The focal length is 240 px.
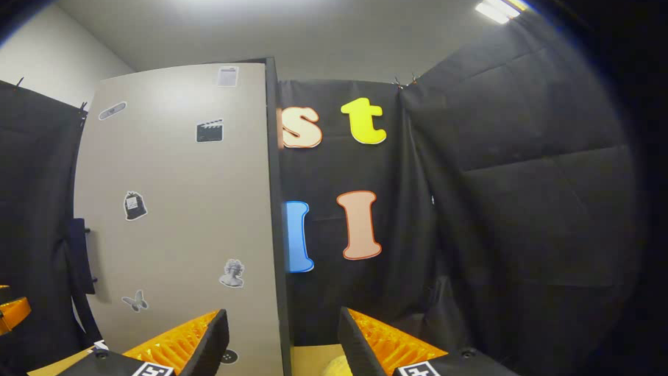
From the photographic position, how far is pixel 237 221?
32.4cm

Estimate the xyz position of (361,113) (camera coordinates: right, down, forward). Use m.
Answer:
(0.138, -0.386, 1.041)

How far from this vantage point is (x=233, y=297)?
29.9 cm

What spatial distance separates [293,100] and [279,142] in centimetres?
73.5

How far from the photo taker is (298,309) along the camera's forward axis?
31.12 inches

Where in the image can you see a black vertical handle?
[78, 256]

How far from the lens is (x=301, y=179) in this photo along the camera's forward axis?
0.91 m

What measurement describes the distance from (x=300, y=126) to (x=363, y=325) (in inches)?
37.44

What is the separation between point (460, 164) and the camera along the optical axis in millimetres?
762

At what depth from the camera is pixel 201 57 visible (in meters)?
1.66

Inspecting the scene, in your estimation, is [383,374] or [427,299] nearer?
[383,374]

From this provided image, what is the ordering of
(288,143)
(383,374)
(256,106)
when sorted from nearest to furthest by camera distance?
(383,374)
(256,106)
(288,143)

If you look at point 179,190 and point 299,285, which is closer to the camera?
point 179,190

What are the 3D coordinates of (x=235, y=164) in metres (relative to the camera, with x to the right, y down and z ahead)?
(-0.148, -0.044, 0.338)

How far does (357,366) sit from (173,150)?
1.300ft

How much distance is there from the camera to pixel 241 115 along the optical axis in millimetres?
355

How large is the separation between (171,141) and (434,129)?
2.950ft

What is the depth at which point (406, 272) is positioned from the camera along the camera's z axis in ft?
2.92
